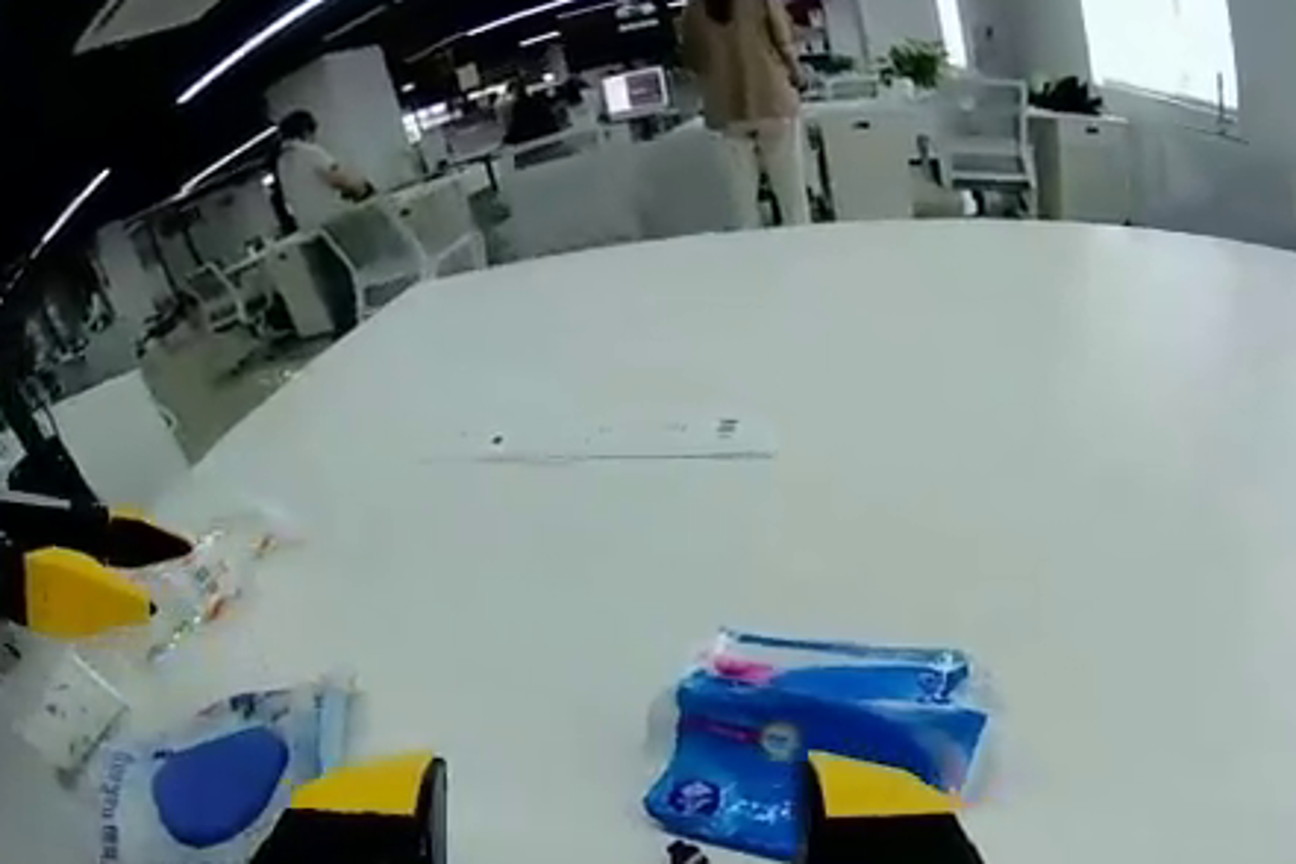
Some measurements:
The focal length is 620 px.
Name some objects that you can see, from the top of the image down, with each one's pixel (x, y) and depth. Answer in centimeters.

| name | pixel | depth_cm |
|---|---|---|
| green potted plant | [918, 63] | 239.7 |
| computer monitor | [639, 92] | 293.3 |
| white office chair | [980, 124] | 220.4 |
| white office chair | [439, 216] | 342.3 |
| white office chair | [380, 257] | 235.2 |
| clear plastic package | [189, 595] | 39.9 |
| blue tissue pack | [747, 712] | 24.3 |

